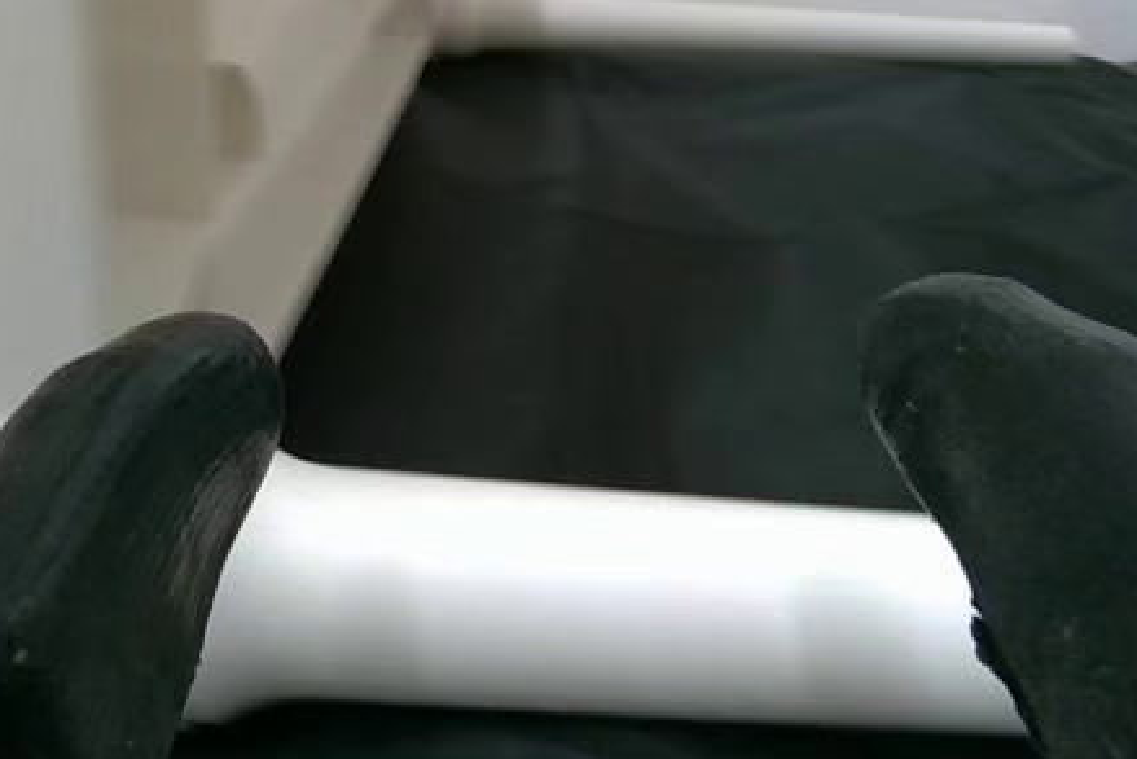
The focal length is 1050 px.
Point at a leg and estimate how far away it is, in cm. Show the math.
Pixel: (615, 591)
Edge pixels: (604, 710), (608, 490)
Size in the image = sqrt((608 - 604)**2 + (710 - 490)**2) = 220 px
Physical size ~ 3.5 cm
Depth = focal length * physical size / size in the image = 1050 * 3.5 / 220 = 16.7 cm
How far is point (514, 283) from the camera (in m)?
0.332
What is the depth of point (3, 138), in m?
0.164
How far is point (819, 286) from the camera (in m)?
0.329
